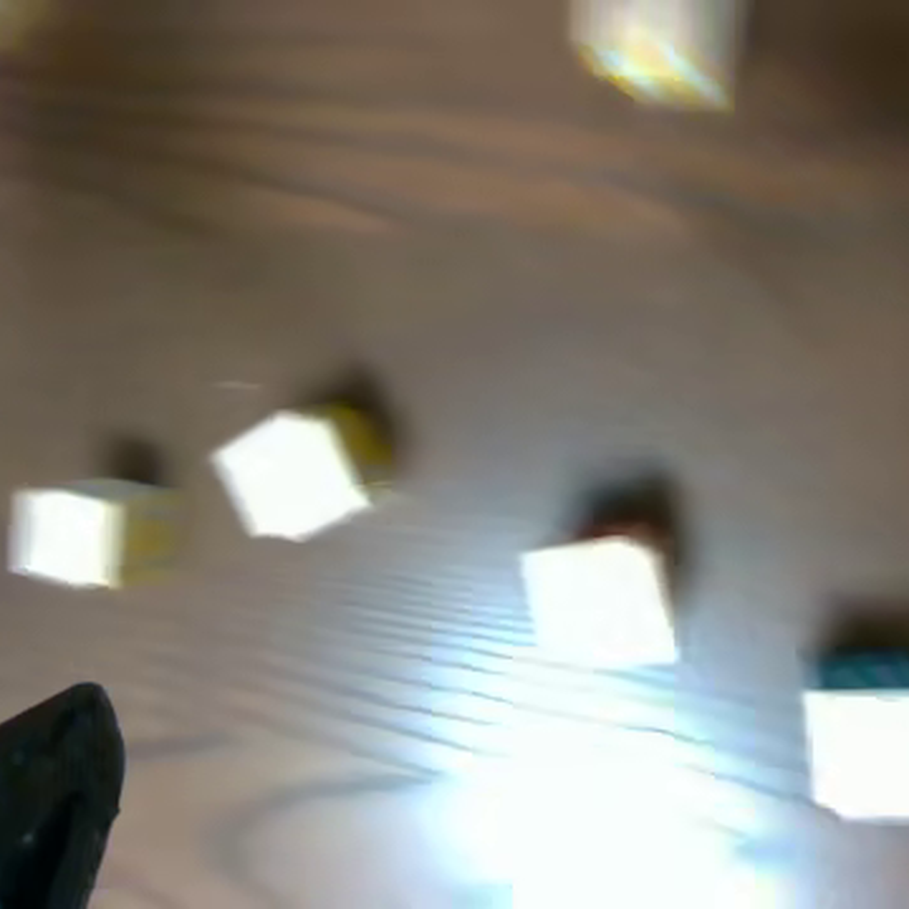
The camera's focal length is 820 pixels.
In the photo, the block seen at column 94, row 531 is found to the left of the gripper.
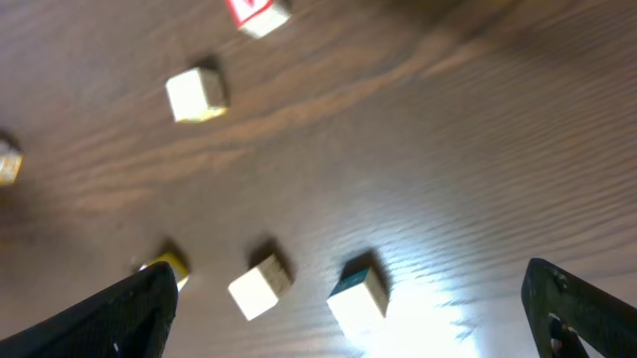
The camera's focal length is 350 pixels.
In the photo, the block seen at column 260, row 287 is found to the left of the gripper.
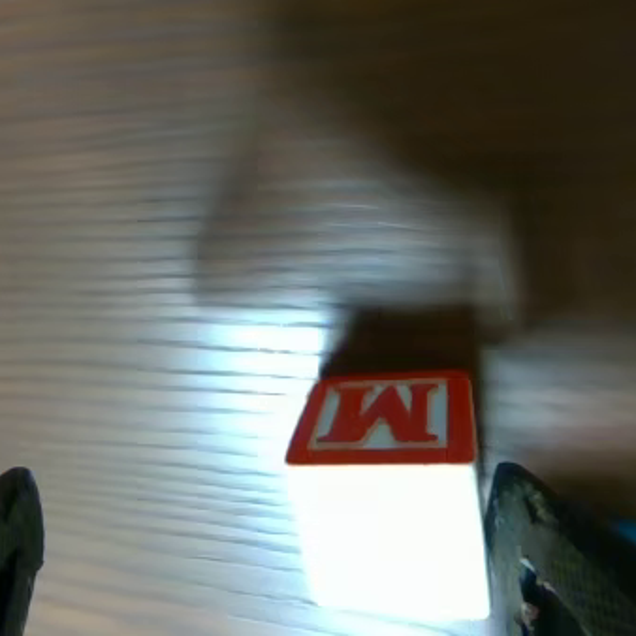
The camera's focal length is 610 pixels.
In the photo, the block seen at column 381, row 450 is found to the right of the gripper.
